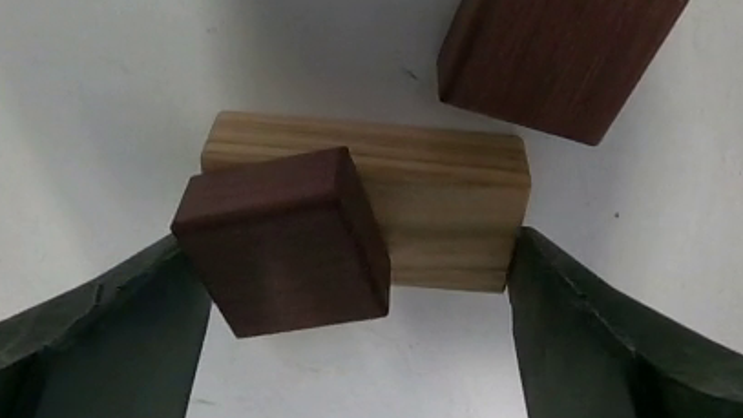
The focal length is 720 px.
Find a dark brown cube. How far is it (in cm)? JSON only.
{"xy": [566, 15], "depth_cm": 10.6}
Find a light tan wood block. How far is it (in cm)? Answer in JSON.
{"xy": [446, 188], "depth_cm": 12.7}
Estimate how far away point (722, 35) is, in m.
0.123
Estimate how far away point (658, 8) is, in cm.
10.6
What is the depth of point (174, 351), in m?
0.123
